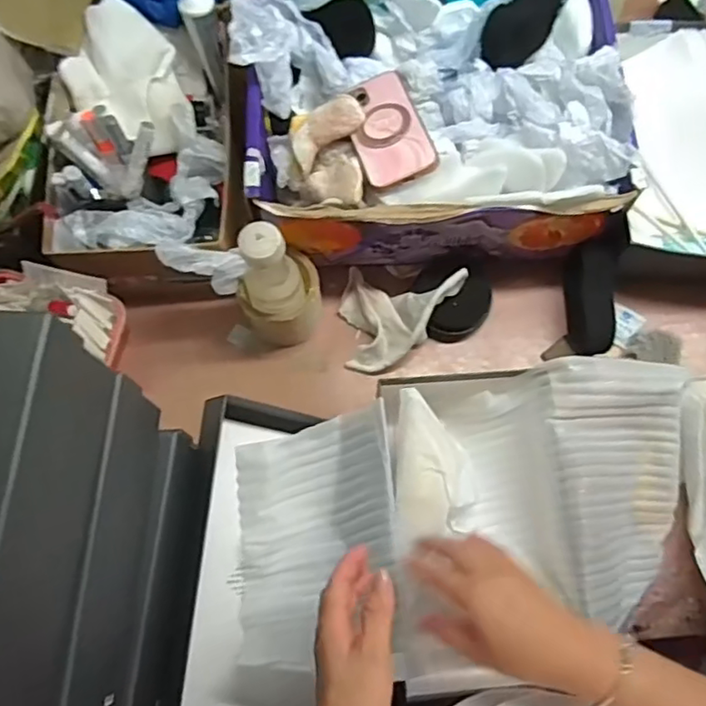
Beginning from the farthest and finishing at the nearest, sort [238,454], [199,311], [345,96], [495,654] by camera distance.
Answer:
[199,311] > [345,96] > [238,454] > [495,654]

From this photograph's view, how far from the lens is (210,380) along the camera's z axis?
0.727 metres

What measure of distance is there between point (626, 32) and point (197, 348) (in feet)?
2.167

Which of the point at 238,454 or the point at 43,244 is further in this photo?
the point at 43,244

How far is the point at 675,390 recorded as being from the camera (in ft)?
1.948

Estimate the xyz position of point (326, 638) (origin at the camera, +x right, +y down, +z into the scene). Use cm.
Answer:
(-1.8, 20.1, 42.3)

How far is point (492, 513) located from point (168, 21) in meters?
0.666

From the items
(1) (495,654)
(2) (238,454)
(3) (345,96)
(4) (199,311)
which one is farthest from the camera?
(4) (199,311)

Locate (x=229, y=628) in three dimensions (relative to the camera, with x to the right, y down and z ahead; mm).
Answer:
(-111, 248, 544)

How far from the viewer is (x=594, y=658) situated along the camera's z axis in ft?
1.324

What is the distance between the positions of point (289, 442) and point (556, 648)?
299 mm

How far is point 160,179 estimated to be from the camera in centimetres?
72.4

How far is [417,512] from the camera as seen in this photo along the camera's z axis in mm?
585

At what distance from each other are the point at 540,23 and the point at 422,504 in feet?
1.733

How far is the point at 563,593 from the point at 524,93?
50.4cm

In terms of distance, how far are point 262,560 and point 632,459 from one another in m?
0.380

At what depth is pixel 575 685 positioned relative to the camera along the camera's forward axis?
40.2 centimetres

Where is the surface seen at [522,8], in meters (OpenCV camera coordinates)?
(0.179, -0.361, 0.647)

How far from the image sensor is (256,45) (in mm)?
628

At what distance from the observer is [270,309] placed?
64.5cm

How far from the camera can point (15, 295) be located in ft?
2.213

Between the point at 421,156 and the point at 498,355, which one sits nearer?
the point at 421,156

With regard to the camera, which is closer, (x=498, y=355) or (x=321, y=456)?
(x=321, y=456)
